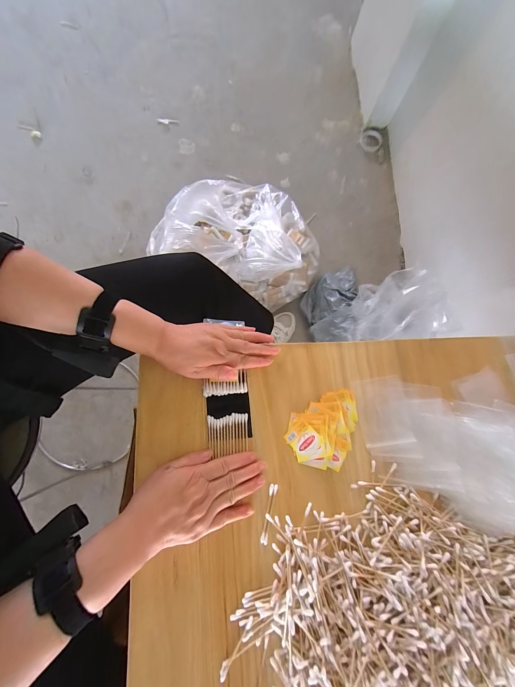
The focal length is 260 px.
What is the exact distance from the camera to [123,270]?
1.465ft

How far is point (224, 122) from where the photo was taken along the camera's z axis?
1.10 metres

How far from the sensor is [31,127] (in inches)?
38.86

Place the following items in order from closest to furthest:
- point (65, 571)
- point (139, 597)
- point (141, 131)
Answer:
1. point (65, 571)
2. point (139, 597)
3. point (141, 131)

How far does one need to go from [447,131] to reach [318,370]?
1.06m

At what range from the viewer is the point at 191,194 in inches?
26.74

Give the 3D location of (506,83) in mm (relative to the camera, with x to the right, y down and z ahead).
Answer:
(697, -728, 732)

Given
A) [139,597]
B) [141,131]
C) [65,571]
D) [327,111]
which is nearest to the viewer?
[65,571]

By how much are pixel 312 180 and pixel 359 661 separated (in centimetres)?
127.8

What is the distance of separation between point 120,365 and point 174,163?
0.82 m

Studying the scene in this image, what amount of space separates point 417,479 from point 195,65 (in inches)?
71.70

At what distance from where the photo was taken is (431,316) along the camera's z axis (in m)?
0.60

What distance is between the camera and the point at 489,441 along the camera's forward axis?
1.155 ft

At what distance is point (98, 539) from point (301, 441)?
25.9cm

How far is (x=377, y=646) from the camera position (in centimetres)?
30.0

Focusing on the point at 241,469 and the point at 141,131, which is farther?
the point at 141,131

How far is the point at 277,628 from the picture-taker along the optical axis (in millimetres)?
323

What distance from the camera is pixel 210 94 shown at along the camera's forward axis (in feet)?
3.68

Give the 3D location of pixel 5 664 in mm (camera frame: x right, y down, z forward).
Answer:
(-215, 273, 223)

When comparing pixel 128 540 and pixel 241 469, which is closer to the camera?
pixel 128 540

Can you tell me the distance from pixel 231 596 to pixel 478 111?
1350 millimetres

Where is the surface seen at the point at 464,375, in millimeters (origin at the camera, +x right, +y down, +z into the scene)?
(319, 49, 402)

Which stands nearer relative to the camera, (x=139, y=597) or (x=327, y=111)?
(x=139, y=597)
